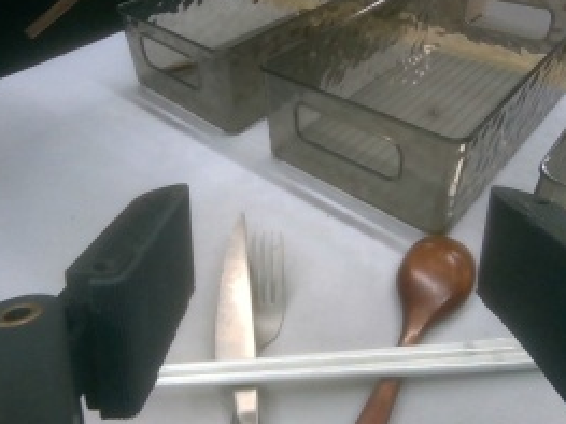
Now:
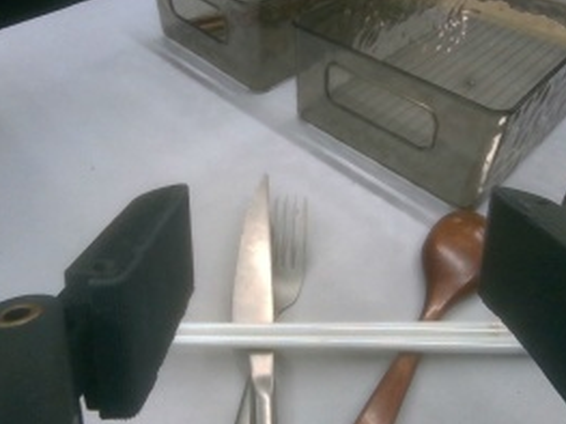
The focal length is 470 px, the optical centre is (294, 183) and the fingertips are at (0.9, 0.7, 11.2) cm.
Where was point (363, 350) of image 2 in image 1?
[346, 378]
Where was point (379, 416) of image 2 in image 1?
out of view
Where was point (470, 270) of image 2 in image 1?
[444, 292]
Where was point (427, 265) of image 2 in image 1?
[403, 291]
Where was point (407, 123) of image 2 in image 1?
[376, 156]
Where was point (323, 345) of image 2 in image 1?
[307, 376]
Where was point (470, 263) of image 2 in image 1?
[444, 286]
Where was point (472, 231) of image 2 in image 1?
[444, 255]
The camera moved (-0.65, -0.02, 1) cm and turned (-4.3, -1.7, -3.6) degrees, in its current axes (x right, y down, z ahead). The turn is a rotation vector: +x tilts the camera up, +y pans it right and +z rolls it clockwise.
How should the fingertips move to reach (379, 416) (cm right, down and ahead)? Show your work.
Same point in image 1: out of view, so can't triangulate
Depth ≈ 19.7 cm
Right of the camera = (x - centre x) · depth / focal length = (379 - 294) · 19.7 / 470 = 3.6 cm
Down from the camera = (y - centre y) · depth / focal length = (416 - 183) · 19.7 / 470 = 9.8 cm
Offset = (right, down, depth) - fingertips = (3.6, 9.8, 19.7) - (0.9, 0.7, 11.2) = (2.7, 9.1, 8.5) cm
Would the fingertips close on that exact spot? no
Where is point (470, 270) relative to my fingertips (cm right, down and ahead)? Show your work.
Same point in image 1: (444, 292)
Lens distortion: small
With the camera's turn undone = (444, 292) rotated by (4.3, 1.7, 3.6) degrees = (451, 266)
Parallax in x = 451 - 470 = -19 px
Pixels from centre = 451 - 294 = 157 px
Depth = (focal length · move right - pixels from centre · move ahead) / parallax = (470 · (-0.65) - 157 · 1) / (-19) = (-305.5 - 157) / (-19) = -462.5 / (-19) = 24.3 cm
Right of the camera = (x - centre x) · depth / focal length = (470 - 294) · 24.3 / 470 = 9.1 cm
Down from the camera = (y - centre y) · depth / focal length = (270 - 183) · 24.3 / 470 = 4.5 cm
Offset = (right, down, depth) - fingertips = (9.1, 4.5, 24.3) - (0.9, 0.7, 11.2) = (8.2, 3.8, 13.1) cm
Would the fingertips close on that exact spot? no
